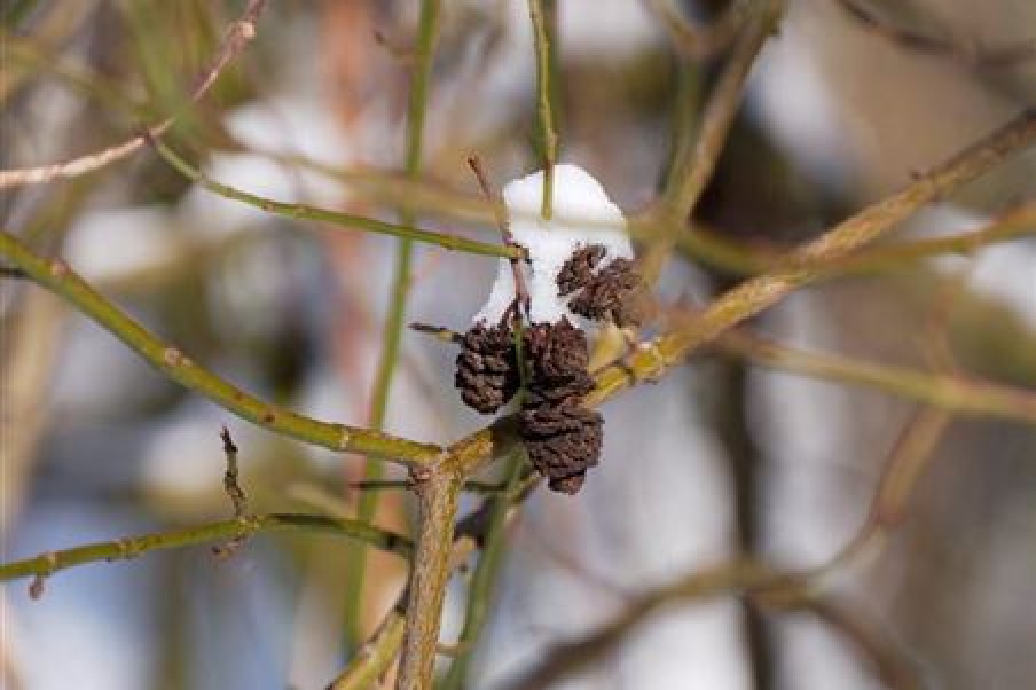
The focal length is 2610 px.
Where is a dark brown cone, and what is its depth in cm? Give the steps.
Location: (487, 367)
Edge pixels: (484, 413), (489, 328)
Span in pixels = √((489 − 484)² + (413 − 328)²) = 85 px
Actual span ≈ 1.4 cm
Distance = focal length × actual span ÷ span in pixels = 2610 × 1.4 ÷ 85 = 43.0 cm
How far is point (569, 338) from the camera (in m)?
0.431
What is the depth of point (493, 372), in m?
0.435
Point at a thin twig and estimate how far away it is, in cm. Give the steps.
Location: (333, 214)
Edge pixels: (159, 154), (512, 255)
Span in pixels = √((512 − 159)² + (255 − 154)²) = 367 px
Actual span ≈ 5.9 cm
Distance = focal length × actual span ÷ span in pixels = 2610 × 5.9 ÷ 367 = 42.0 cm
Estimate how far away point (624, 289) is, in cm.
43.9
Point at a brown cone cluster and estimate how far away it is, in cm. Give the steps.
Location: (553, 367)
Edge pixels: (530, 459), (597, 246)
Span in pixels = √((597 − 530)² + (459 − 246)²) = 223 px
Actual span ≈ 3.7 cm
Distance = focal length × actual span ÷ span in pixels = 2610 × 3.7 ÷ 223 = 43.3 cm
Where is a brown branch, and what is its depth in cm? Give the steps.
Location: (429, 574)
Edge pixels: (413, 686), (443, 468)
Span in pixels = √((443 − 413)² + (686 − 468)²) = 220 px
Actual span ≈ 3.5 cm
Distance = focal length × actual span ÷ span in pixels = 2610 × 3.5 ÷ 220 = 41.5 cm
